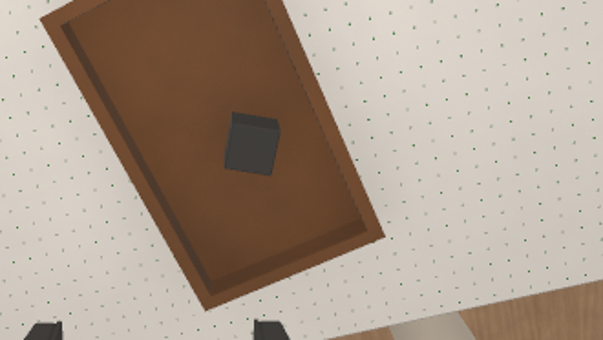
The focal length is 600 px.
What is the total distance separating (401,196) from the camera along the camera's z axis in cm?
28.3

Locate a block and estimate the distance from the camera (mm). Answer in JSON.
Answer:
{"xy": [251, 143], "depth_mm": 242}

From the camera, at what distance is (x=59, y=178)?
0.853ft

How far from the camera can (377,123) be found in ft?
0.887

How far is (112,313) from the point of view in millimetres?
286

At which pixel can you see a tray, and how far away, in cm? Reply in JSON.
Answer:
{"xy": [185, 99], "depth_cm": 25.3}

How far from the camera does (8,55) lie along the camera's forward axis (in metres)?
0.239

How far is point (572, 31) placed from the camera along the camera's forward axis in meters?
0.268

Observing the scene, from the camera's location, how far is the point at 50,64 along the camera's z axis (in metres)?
0.243

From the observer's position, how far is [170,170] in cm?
26.2
